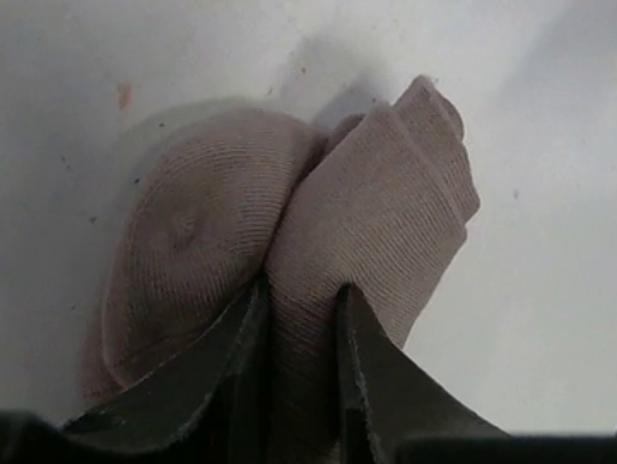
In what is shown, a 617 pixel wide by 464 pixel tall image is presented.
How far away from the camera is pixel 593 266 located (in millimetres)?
280

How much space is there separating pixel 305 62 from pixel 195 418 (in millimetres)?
120

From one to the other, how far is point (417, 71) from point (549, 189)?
0.085 meters

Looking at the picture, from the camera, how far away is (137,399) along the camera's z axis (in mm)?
85

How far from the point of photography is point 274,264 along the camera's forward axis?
0.142m

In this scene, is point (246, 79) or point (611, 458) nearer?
point (611, 458)

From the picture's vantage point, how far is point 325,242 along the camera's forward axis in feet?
0.456

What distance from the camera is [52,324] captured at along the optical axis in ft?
0.448

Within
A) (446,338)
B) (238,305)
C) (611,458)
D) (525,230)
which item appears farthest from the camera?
(525,230)

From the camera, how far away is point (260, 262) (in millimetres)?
144

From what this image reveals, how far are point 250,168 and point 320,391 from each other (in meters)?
0.049

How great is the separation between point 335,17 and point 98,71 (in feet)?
0.230

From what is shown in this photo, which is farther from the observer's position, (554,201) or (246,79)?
(554,201)

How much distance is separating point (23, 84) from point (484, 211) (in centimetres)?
15.3

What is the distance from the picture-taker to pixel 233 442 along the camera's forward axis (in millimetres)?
78

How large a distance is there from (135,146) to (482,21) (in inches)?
5.26

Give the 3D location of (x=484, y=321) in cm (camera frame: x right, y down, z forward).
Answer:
(6.1, 3.1, 23.0)

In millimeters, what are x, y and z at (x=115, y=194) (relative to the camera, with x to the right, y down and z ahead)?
(-41, -8, 144)

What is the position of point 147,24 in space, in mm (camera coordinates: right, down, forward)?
(-35, -45, 146)

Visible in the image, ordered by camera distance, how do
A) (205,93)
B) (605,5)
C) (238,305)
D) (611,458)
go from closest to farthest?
(611,458), (238,305), (205,93), (605,5)

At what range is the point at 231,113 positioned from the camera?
0.157 metres

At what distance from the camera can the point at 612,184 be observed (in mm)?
287

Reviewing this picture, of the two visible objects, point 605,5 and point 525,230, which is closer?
point 525,230
